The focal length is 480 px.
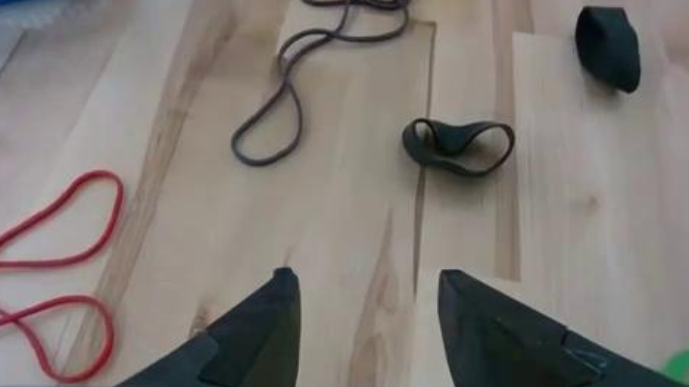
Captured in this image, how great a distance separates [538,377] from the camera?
65 mm

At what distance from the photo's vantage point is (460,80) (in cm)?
25.8

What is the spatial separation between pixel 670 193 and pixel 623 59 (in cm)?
7.2

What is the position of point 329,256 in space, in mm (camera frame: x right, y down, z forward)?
(-7, 27, 203)

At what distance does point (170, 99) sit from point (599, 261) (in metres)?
0.218

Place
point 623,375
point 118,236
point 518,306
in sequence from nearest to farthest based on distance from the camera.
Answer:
1. point 623,375
2. point 518,306
3. point 118,236

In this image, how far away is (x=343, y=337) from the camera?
0.611 feet

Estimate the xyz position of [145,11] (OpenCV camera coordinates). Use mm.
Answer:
(-117, -107, 276)

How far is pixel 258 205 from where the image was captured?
214 mm

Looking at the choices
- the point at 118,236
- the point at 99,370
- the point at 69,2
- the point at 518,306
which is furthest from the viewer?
the point at 69,2

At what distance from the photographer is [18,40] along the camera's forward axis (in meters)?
0.260

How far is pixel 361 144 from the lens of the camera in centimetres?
23.4

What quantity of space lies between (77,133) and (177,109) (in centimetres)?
4.9

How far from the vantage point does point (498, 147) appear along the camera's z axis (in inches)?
9.33

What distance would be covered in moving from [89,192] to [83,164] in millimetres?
17

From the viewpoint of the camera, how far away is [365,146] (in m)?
0.233

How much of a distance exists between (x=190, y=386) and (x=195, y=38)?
0.246m

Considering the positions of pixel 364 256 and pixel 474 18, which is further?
pixel 474 18

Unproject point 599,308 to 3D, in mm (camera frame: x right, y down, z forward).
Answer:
(105, 47, 197)

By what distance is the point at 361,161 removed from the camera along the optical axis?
9.03 inches

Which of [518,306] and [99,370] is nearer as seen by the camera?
[518,306]

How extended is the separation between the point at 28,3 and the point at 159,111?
4.82 inches
